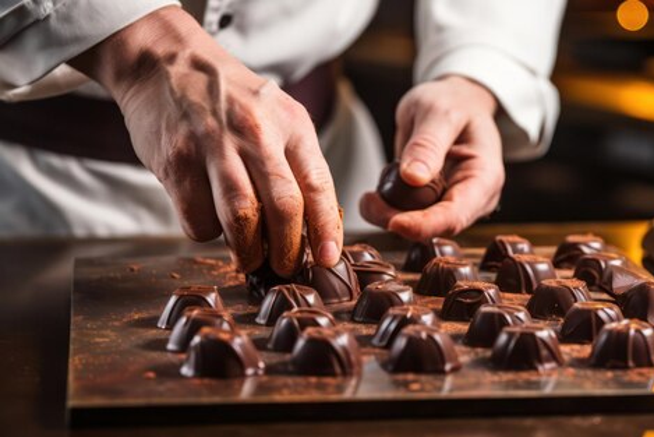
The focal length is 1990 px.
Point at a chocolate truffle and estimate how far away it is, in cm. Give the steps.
Location: (222, 355)
Edge pixels: (187, 355), (260, 356)
Size in the image = √((260 − 187)² + (356 − 355)²) = 73 px
Actual size ≈ 3.0 cm
Depth = focal length × actual size / size in the image = 1990 × 3.0 / 73 = 81.8 cm
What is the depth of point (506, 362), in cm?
84.2
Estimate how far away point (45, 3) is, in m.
0.99
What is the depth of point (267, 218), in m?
0.92
